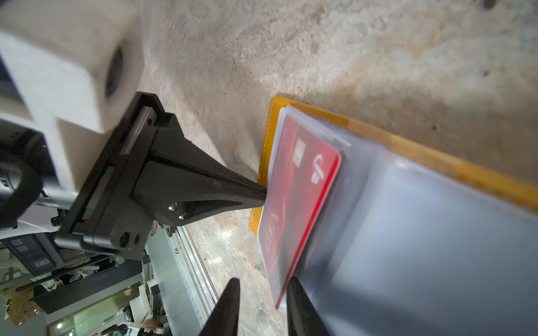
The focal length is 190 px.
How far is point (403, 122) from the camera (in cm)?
7.5
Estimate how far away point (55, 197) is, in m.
0.113
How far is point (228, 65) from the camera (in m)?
0.156
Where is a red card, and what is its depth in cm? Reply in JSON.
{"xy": [307, 160], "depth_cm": 7.7}
